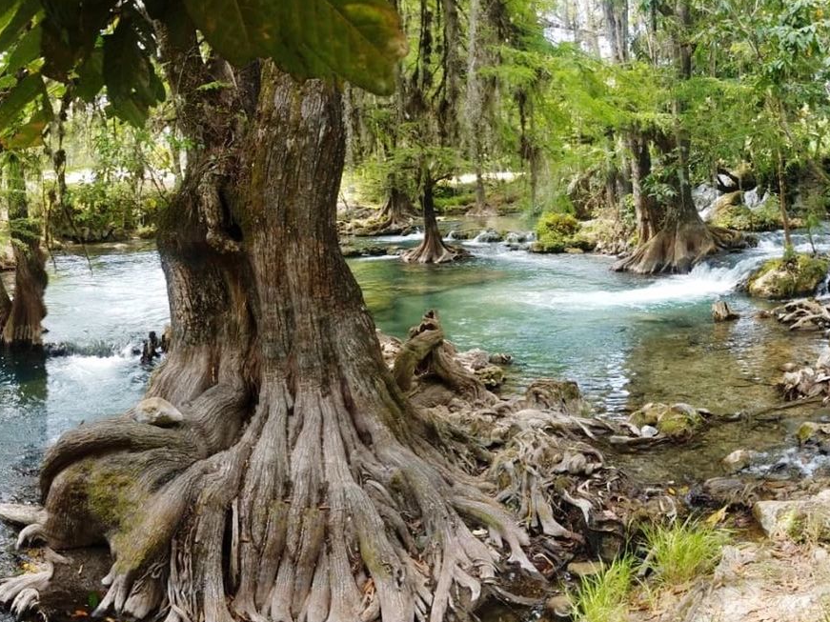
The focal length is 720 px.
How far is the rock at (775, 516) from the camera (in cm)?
477.3
